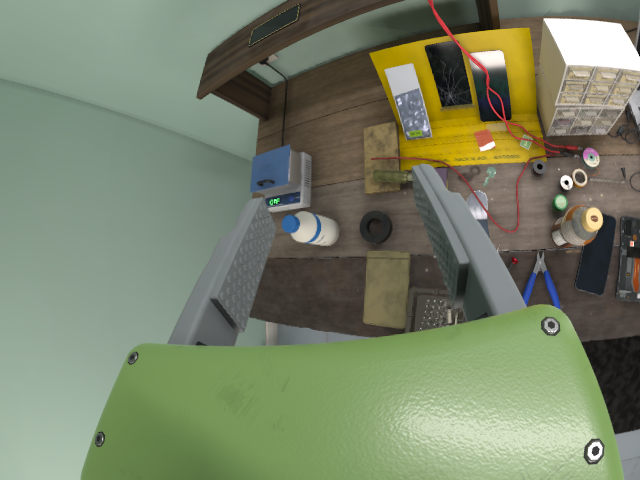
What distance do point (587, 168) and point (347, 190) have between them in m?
0.559

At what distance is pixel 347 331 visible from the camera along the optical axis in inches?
24.27

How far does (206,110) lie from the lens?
100.9cm

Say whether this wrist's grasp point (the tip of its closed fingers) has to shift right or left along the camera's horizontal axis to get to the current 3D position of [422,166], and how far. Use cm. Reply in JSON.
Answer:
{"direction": "right", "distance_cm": 3.8}

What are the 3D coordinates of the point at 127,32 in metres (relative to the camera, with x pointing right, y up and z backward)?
(-0.562, 0.606, -0.494)

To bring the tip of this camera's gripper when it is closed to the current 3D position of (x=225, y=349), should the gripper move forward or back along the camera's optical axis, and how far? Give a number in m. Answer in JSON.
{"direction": "back", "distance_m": 0.089}

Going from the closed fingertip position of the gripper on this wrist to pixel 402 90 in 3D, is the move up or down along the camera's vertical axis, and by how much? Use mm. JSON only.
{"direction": "up", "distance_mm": 287}

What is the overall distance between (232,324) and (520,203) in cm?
55.2

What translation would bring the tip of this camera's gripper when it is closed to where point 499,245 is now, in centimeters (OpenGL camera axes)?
(33.4, -3.5, -30.5)

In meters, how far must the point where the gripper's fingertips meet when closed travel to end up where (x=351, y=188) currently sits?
0.517

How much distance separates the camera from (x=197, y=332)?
3.08 inches

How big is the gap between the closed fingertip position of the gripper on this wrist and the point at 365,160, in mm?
509

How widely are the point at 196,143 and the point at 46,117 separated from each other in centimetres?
79.0

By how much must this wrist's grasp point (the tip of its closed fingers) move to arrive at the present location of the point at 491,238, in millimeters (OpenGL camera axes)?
(324, -21, -320)

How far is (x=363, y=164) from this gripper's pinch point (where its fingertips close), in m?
0.524

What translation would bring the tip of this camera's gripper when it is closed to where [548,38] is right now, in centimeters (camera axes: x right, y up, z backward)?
(34.1, 28.6, -8.8)

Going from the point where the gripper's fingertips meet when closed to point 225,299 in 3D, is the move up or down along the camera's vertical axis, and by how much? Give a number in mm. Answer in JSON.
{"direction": "down", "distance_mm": 45}

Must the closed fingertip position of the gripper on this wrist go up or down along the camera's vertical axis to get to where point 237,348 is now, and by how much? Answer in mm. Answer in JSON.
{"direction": "down", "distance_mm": 48}

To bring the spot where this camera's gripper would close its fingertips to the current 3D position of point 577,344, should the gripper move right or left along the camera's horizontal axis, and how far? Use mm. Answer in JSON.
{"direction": "right", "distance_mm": 35}

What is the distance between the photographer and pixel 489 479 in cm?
2.2
